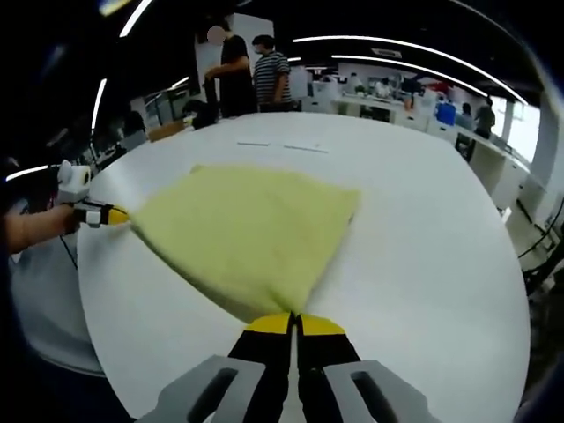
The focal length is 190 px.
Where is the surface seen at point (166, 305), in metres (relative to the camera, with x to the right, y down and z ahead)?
(-0.131, 0.082, 0.152)

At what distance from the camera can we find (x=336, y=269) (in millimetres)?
179

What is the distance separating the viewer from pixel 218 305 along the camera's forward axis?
152 mm

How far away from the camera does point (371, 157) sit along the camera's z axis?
388 mm

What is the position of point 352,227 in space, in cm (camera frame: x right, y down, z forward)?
(7.3, 0.0, 22.0)

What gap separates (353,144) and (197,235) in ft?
1.48

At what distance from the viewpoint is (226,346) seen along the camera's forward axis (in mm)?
126

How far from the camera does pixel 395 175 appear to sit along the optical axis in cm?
32.0

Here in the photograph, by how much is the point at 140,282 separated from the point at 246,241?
15.6cm

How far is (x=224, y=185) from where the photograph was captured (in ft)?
0.93

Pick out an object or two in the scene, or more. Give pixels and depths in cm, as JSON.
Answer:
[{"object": "garment", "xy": [250, 230], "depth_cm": 19.5}]

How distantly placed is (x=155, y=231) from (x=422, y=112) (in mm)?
2513

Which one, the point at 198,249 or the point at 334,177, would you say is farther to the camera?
the point at 334,177

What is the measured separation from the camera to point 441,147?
50.9 centimetres

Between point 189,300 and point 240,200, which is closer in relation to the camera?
point 189,300

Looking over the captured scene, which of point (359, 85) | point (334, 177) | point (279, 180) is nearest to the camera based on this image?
point (279, 180)

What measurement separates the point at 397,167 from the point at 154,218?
0.48 meters

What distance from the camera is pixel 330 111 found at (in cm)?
198.9
